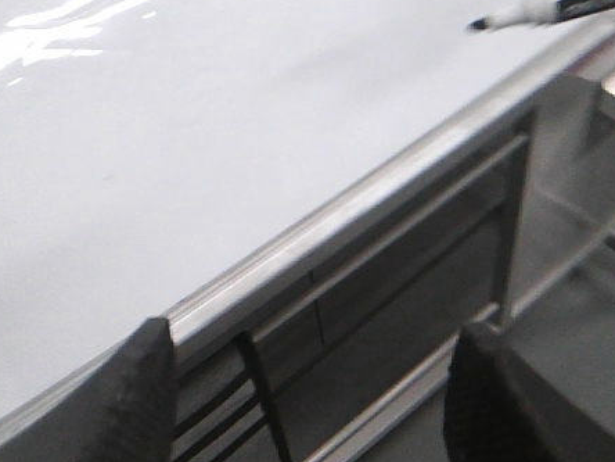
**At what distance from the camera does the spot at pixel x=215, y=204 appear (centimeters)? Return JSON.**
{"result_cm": 36}

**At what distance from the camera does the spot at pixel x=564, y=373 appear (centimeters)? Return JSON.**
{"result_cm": 118}

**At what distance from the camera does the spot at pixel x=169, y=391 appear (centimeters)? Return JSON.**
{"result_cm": 11}

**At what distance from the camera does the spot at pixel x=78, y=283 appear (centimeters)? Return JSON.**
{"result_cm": 33}

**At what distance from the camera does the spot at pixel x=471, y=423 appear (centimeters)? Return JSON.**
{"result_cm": 10}

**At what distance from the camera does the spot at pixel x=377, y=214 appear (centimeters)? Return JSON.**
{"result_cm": 41}

